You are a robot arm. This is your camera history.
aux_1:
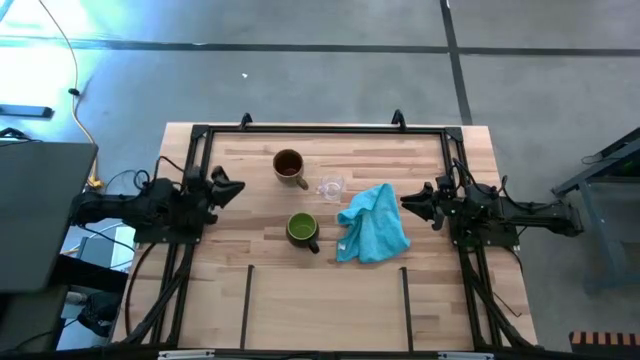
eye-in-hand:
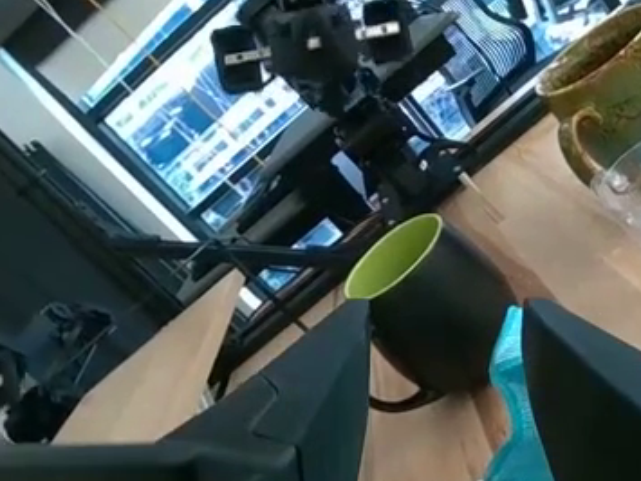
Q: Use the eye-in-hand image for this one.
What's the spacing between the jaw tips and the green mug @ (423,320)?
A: 26.4 cm.
